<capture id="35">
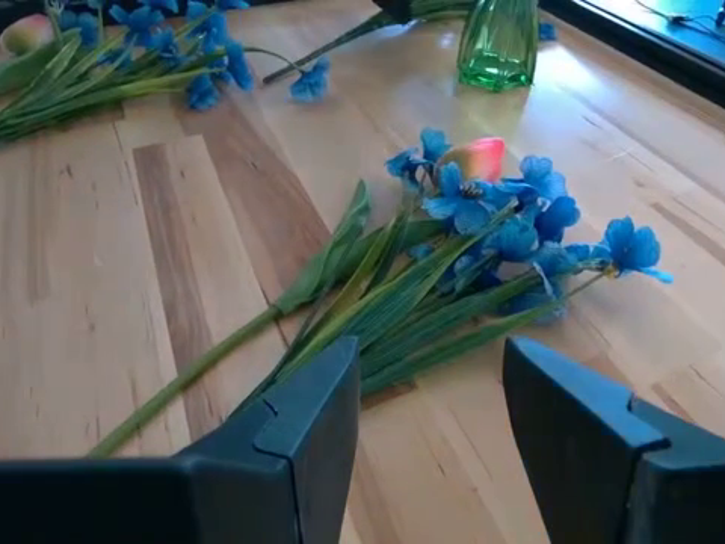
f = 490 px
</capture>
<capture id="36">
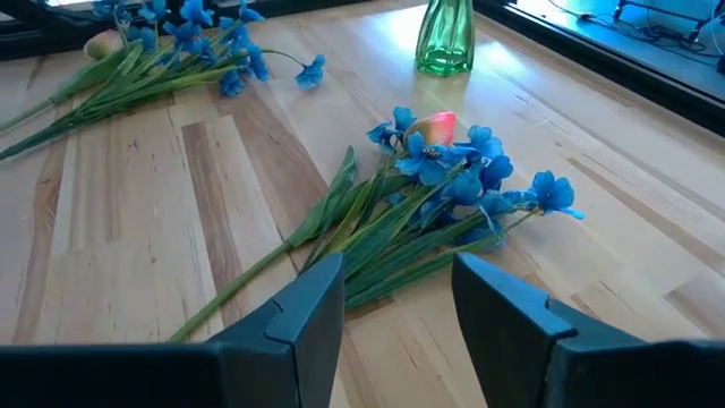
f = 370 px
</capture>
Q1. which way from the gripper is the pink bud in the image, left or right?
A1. left

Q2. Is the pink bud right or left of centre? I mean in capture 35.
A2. right

